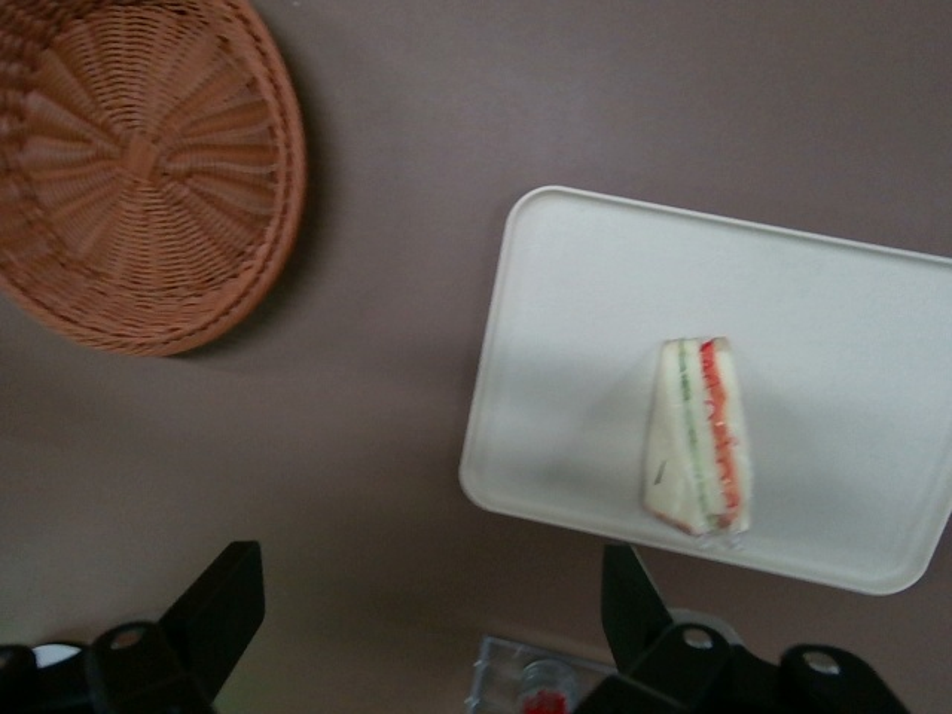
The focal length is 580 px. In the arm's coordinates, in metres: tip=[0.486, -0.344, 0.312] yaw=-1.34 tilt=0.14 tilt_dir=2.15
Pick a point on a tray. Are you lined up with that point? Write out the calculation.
Tray: pixel (833, 281)
Where the gripper would land: (511, 349)
Offset right in the picture ≈ 0.236 m
Offset up in the picture ≈ 0.055 m
Picture right, in the arm's axes = (cos(yaw), sin(yaw)) = (cos(-1.34), sin(-1.34)) = (0.229, -0.973)
Picture up, in the arm's axes = (-sin(yaw), cos(yaw)) = (0.973, 0.229)
Move = offset right × picture right + offset up × picture up = 0.236 × (0.229, -0.973) + 0.055 × (0.973, 0.229) = (0.108, -0.217) m
Goal = tip + move = (0.486, -0.344) + (0.108, -0.217) = (0.594, -0.561) m
Length of the move = √(0.108² + (-0.217)²) = 0.242 m
Lined up (within 0.02 m)? 0.242 ≥ 0.02, so no
